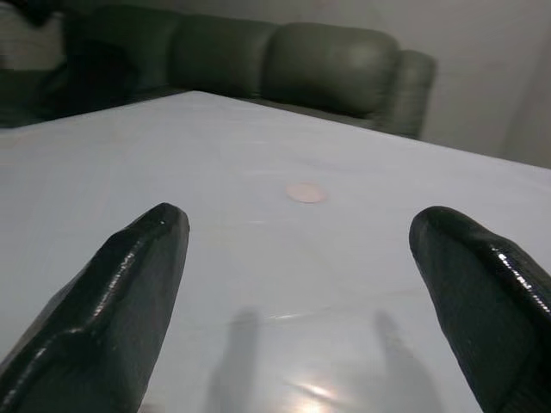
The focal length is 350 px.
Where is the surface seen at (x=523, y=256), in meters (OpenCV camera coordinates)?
(0.049, 0.011, 0.069)

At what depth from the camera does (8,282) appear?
205 millimetres

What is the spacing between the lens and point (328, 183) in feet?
1.36

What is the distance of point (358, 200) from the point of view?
38.2 centimetres

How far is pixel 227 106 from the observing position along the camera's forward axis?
760mm

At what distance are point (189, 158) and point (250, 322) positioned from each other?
0.896ft

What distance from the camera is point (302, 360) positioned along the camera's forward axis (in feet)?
0.61

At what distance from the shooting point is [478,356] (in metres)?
0.07

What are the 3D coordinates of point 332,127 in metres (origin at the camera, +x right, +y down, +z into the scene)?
(0.116, -0.148, 0.714)

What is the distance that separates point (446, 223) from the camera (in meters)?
0.09

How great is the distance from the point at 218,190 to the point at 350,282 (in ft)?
0.56

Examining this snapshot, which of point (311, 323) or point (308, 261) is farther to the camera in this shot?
point (308, 261)

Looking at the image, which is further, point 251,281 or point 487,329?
point 251,281

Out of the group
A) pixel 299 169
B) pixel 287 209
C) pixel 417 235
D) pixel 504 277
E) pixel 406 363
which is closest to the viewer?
pixel 504 277

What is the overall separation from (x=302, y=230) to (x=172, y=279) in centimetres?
22.8

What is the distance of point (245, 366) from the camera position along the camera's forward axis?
176 mm

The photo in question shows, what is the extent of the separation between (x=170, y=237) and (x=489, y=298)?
7.0 cm

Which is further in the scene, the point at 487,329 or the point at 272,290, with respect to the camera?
the point at 272,290

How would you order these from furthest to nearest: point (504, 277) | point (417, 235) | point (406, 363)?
point (406, 363), point (417, 235), point (504, 277)

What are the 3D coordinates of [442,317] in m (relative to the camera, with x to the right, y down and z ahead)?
(0.042, 0.029, 0.087)

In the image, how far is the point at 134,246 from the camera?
0.232 feet

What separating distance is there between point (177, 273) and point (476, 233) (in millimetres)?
73

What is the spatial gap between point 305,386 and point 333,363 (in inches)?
0.88
